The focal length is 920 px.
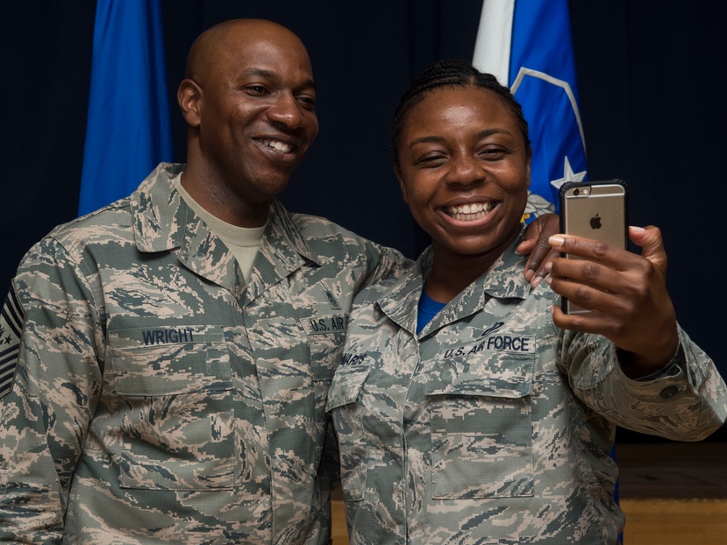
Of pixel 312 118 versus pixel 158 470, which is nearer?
pixel 158 470

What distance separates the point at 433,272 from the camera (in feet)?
5.20

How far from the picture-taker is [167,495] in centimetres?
142

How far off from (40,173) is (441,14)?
1.51 m

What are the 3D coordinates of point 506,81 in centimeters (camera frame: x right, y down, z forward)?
(35, -46, 221)

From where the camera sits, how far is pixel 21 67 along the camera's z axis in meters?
3.25

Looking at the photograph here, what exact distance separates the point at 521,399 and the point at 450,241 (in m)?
0.31

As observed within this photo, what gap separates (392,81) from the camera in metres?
3.13

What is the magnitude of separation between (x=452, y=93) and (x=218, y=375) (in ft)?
1.93

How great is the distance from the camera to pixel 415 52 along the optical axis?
3209 mm

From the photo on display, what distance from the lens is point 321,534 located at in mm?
1537

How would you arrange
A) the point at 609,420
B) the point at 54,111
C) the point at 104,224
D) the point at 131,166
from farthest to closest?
the point at 54,111, the point at 131,166, the point at 104,224, the point at 609,420

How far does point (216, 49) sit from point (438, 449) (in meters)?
0.83

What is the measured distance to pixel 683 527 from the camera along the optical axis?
234 cm

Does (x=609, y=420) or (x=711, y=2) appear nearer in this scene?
(x=609, y=420)

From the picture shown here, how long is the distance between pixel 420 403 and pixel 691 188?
2280 mm

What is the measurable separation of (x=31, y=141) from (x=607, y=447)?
101 inches

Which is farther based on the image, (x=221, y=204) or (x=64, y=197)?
(x=64, y=197)

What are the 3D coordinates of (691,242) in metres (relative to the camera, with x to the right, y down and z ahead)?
(1.17, -0.11, 3.27)

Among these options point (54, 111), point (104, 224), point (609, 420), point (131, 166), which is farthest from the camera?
point (54, 111)

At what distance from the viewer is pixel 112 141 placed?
2.22m

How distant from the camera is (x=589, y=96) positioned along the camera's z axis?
10.6 feet

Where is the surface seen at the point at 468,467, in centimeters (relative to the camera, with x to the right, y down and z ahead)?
(15, 27, 128)
